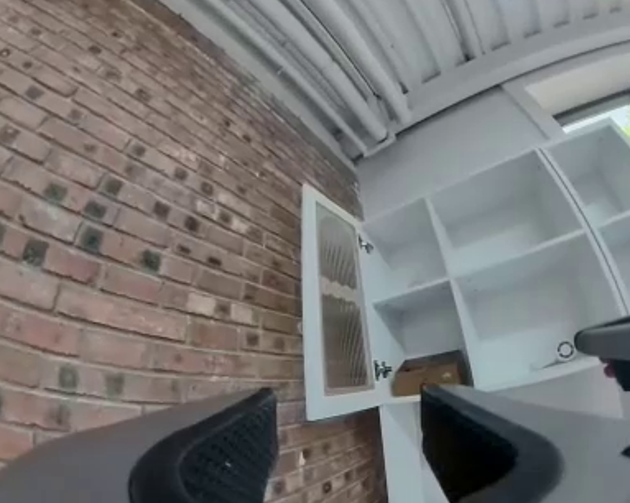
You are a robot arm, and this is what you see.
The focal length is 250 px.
Query: Calculate the distance from pixel [268, 153] to the door near [341, 327]. Answer in centimeters.
Result: Around 66.3 cm, point to point.
Query: Calculate the distance from pixel [168, 201] to pixel [385, 142]. Answer in centimeters.
Result: Around 114.1 cm, point to point.
Query: Calculate the distance from pixel [545, 119] to pixel [407, 133]. Answer in centimeters.
Result: Around 79.9 cm, point to point.
Query: Calculate the distance from pixel [170, 194] to pixel [435, 158]. Answer in centimeters.
Result: Around 126.1 cm, point to point.
Query: Of the door near [341, 327] and pixel [407, 133], which has the smaller depth?
Result: The door near [341, 327], it seems.
Query: Which one is more distant from the lens: pixel [168, 201] or pixel [268, 153]?
Result: Farther: pixel [268, 153]
Query: whether pixel [170, 194] is farther from the viewer than pixel [545, 119]
Result: No
Query: Tell me the distance from the viewpoint to pixel [385, 142]. Answer in centimeters.
Result: Looks like 127.6 cm.
